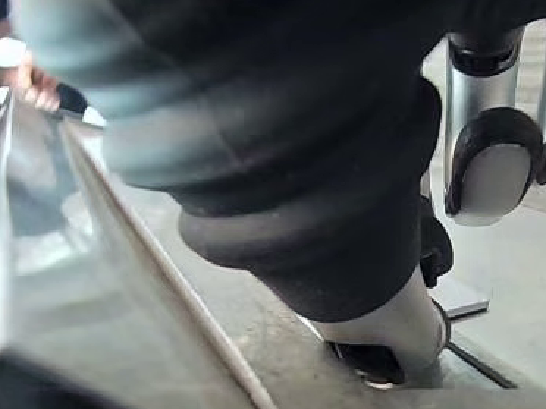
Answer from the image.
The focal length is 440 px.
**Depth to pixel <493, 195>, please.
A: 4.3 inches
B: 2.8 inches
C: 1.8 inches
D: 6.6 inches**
A

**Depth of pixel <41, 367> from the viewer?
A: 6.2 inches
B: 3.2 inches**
B

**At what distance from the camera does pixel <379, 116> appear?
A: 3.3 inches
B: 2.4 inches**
B

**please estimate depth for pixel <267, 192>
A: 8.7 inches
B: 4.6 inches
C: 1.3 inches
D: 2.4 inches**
D

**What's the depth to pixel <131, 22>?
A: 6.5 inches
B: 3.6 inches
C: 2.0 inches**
C

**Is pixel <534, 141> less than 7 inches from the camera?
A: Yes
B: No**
A

